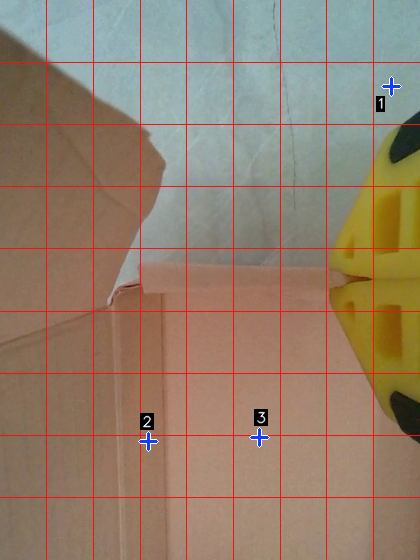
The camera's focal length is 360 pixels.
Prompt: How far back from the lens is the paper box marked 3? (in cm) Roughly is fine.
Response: I'd estimate 13 cm.

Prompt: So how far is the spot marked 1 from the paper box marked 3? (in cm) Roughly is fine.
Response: 12 cm

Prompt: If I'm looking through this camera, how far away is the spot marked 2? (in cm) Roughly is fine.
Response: It's 11 cm away.

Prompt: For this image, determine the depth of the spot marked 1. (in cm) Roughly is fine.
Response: Roughly 12 cm.

